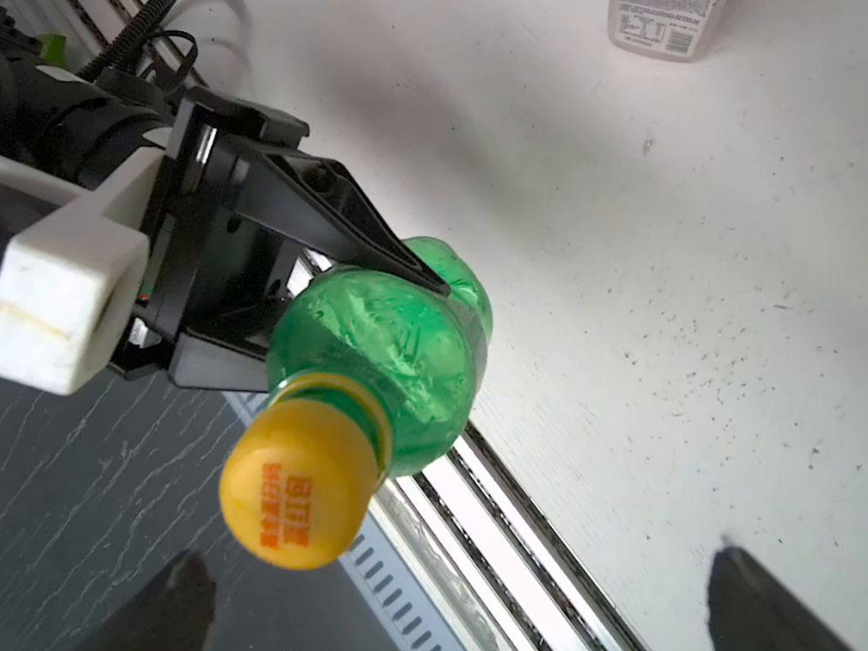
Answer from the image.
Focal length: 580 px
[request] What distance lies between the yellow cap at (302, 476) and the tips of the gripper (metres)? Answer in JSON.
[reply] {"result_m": 0.035}
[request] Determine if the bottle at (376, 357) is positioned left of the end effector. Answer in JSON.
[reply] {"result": true}
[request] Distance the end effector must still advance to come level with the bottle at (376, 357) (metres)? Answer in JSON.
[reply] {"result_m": 0.067}
